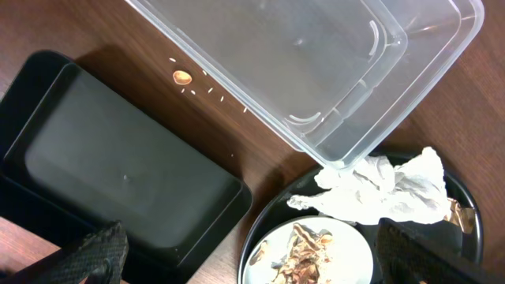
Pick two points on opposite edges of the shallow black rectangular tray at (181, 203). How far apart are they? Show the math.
Real span ≈ 17.9 cm
Opposite edges: (58, 245), (149, 118)
Span in the image = √((149 − 58)² + (245 − 118)²) = 156 px
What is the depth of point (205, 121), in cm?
31.3
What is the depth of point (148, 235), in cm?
34.1
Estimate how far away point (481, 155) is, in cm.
36.4
